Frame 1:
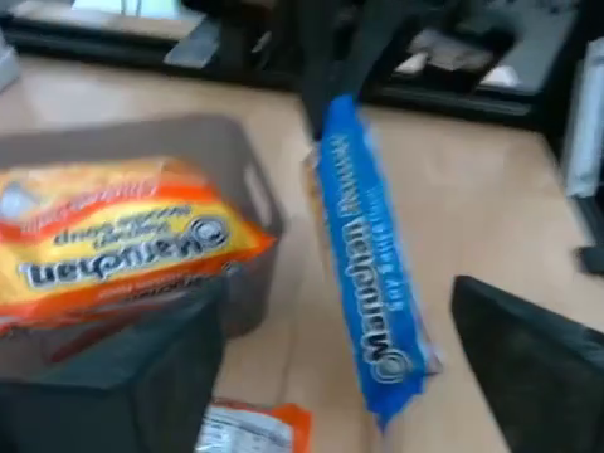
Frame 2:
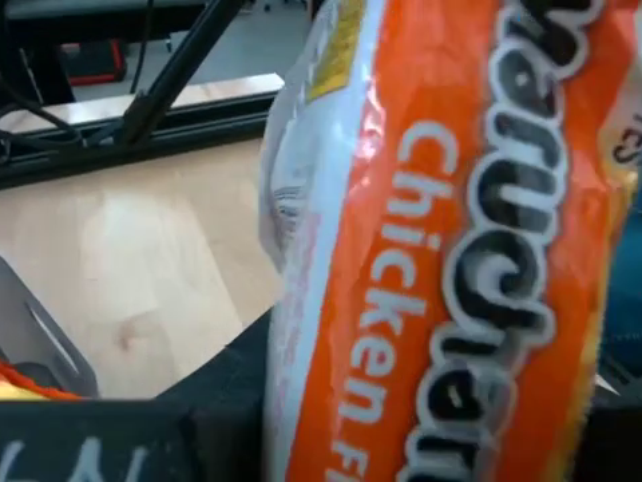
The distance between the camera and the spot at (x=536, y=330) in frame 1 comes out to 0.07 m.
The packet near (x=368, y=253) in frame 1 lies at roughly 0.15 m from the camera.
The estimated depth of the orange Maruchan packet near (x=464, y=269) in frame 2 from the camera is 0.05 m.
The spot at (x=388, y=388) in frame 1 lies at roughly 0.13 m from the camera.
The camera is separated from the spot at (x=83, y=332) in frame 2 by 0.27 m.
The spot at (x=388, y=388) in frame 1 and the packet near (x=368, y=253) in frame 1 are 0.05 m apart.
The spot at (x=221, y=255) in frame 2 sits 0.33 m from the camera.
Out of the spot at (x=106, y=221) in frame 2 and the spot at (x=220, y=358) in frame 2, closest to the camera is the spot at (x=220, y=358) in frame 2.
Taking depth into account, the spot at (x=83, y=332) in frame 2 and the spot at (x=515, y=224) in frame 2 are 0.28 m apart.
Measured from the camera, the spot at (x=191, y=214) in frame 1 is 0.23 m away.
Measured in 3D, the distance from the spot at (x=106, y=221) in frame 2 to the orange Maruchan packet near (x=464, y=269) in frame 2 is 0.36 m.
